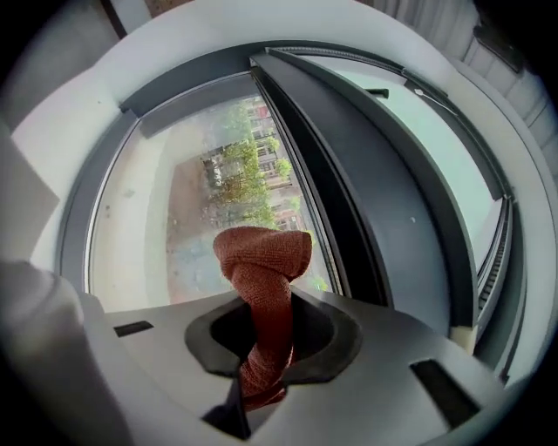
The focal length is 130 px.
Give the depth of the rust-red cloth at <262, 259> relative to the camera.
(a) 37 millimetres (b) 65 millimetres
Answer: (b)
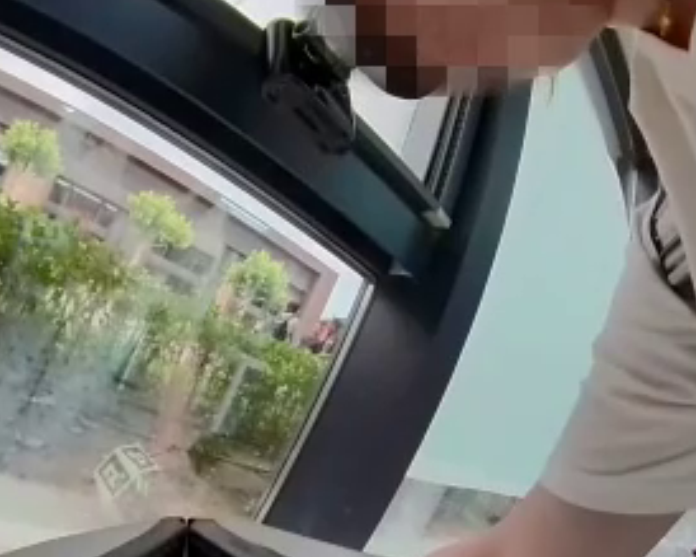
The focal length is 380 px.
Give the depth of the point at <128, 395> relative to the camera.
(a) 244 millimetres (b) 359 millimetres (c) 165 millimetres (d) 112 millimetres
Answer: (b)
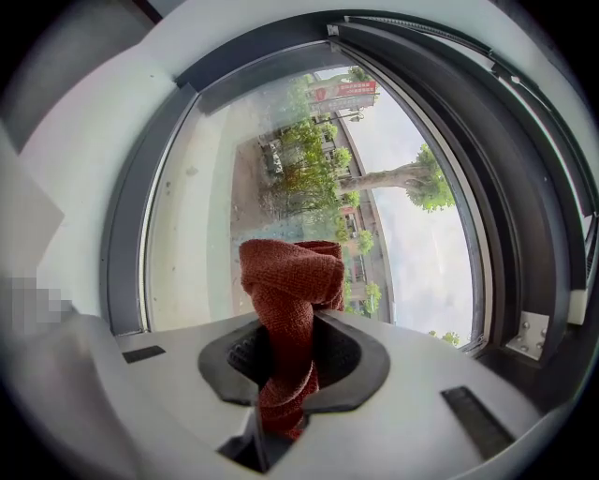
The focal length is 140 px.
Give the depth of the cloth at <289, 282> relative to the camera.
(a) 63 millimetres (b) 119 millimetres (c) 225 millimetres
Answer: (a)
